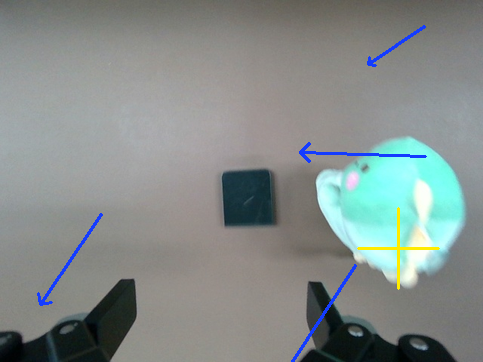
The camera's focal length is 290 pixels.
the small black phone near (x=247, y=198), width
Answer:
Looks like 7.5 centimeters.
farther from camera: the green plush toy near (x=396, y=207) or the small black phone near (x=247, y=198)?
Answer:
The small black phone lies farther out.
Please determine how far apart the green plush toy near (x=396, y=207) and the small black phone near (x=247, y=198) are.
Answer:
Around 22.5 centimeters.
